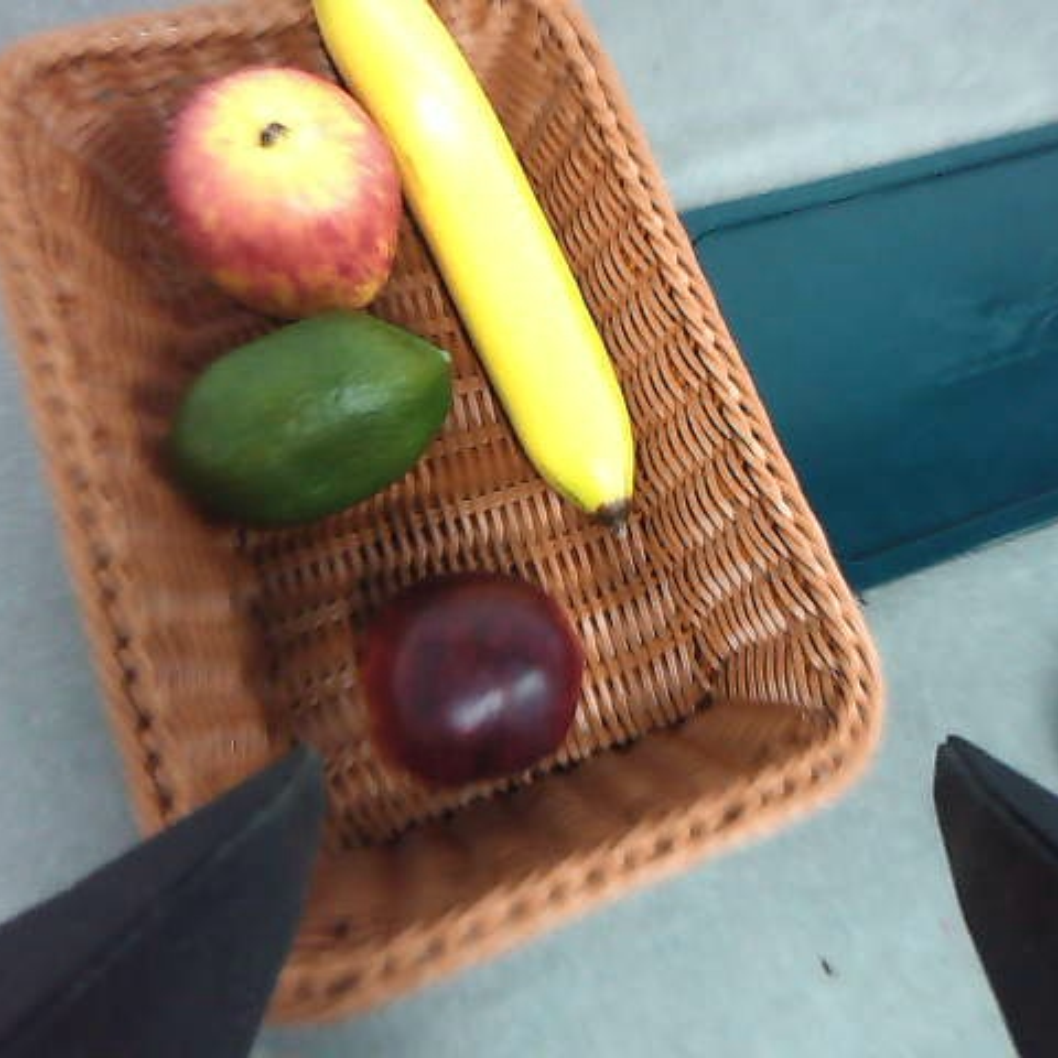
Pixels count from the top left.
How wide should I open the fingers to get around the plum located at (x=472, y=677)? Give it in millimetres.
That'd be about 59 millimetres.
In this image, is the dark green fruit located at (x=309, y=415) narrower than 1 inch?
No
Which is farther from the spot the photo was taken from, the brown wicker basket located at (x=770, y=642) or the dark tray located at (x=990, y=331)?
The farther one is the dark tray.
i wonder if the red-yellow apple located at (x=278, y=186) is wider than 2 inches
Yes
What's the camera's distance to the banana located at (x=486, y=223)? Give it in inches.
Its depth is about 12.5 inches.
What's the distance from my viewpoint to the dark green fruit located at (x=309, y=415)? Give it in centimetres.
I'd say 28.2 centimetres.
